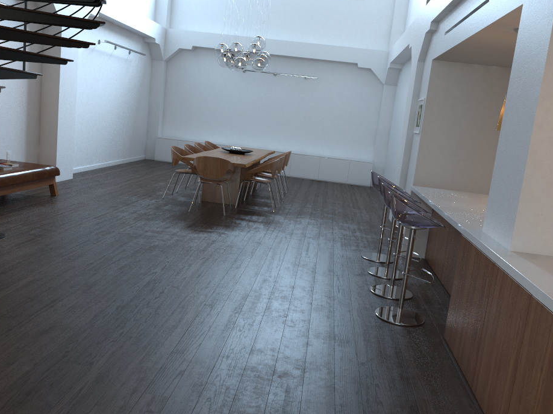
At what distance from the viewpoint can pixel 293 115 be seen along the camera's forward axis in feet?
45.3

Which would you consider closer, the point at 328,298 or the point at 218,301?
the point at 218,301

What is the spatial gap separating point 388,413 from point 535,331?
2.98ft

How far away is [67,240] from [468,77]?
18.3ft

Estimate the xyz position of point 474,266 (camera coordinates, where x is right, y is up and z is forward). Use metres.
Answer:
(1.29, -0.39, 3.48)

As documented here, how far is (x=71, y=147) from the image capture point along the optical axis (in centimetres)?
934

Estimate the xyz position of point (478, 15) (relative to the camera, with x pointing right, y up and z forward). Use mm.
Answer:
(1940, 1842, 5116)

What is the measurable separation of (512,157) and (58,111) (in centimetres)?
747

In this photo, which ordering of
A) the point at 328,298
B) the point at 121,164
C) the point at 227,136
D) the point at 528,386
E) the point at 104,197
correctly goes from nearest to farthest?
the point at 528,386
the point at 328,298
the point at 104,197
the point at 121,164
the point at 227,136

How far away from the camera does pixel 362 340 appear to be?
3.81 meters

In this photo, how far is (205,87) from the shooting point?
13.9 meters

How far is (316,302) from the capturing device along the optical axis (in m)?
4.48

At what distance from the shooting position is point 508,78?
7.31 meters

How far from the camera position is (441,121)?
24.6ft

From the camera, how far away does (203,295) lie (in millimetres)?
4358

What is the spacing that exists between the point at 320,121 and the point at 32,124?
23.9 ft

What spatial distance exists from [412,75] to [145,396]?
6.95m

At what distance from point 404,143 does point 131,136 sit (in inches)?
283

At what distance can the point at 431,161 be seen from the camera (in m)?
7.59

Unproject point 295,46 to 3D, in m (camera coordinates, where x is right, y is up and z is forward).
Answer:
(0.47, 3.98, 13.24)

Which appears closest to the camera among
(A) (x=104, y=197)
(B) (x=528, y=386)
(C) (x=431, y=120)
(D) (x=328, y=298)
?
(B) (x=528, y=386)

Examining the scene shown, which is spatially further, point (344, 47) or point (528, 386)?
point (344, 47)

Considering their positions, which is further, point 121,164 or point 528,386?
point 121,164
